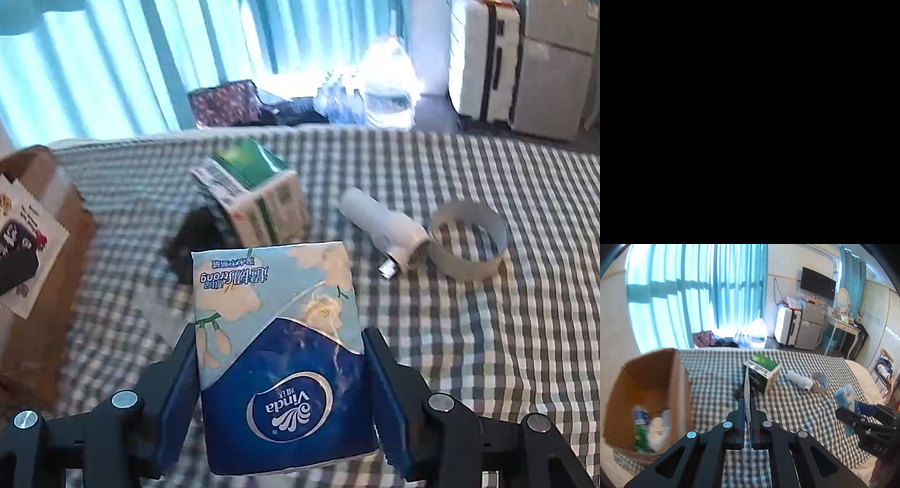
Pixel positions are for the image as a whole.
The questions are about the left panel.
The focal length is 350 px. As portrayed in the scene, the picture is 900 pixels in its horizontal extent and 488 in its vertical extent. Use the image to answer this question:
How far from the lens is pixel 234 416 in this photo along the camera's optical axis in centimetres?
9.2

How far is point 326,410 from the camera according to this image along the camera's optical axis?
9.5cm

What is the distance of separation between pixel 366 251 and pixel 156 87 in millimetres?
1224

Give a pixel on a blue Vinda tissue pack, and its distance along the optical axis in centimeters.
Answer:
(284, 350), 10.0 centimeters

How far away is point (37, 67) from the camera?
2.210ft

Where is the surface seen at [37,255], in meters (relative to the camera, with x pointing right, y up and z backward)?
(-0.152, -0.007, -0.162)

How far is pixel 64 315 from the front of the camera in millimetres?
324

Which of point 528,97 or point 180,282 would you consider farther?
point 528,97

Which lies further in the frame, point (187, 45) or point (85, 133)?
point (187, 45)

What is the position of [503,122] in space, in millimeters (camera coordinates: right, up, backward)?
(1015, 599, -1457)

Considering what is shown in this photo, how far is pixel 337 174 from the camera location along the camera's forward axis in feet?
1.361

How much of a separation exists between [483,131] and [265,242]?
1.558 meters

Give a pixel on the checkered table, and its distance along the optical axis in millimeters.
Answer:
[539,343], 247 millimeters

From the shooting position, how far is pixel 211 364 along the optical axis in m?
0.097

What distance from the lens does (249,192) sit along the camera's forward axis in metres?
0.312

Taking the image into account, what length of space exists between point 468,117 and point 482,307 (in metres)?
1.531

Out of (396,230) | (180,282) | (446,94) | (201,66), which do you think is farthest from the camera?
(446,94)

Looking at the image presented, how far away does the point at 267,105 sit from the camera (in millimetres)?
1719

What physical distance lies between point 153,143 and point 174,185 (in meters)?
0.120
